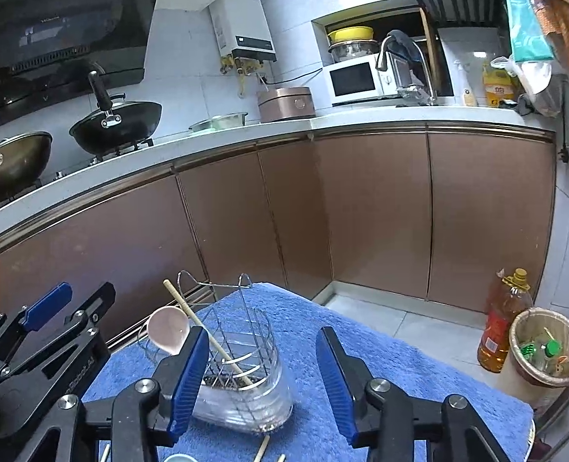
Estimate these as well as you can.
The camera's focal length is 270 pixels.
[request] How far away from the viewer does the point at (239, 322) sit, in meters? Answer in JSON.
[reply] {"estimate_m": 0.46}
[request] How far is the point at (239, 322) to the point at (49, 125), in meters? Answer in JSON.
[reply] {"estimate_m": 1.07}
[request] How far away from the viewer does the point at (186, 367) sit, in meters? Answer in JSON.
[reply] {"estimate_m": 0.08}
